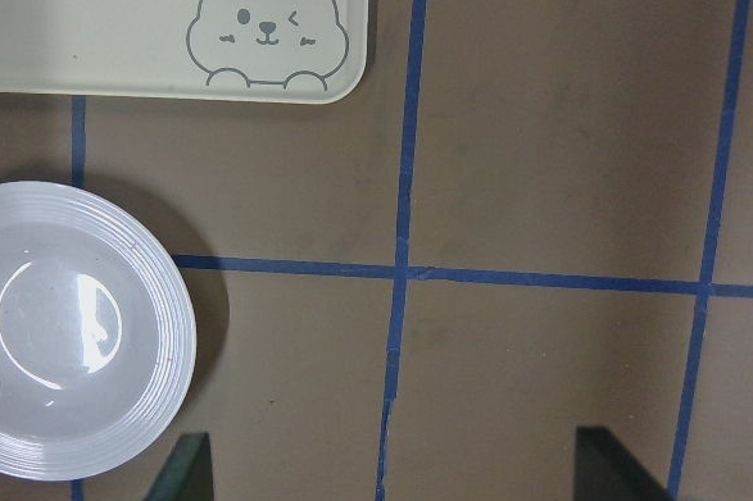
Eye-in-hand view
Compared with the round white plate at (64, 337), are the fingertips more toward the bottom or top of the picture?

bottom

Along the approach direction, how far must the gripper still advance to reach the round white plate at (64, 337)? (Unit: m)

0.292 metres

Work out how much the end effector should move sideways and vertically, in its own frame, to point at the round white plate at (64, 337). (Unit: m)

0.228 metres left, then 0.059 metres down

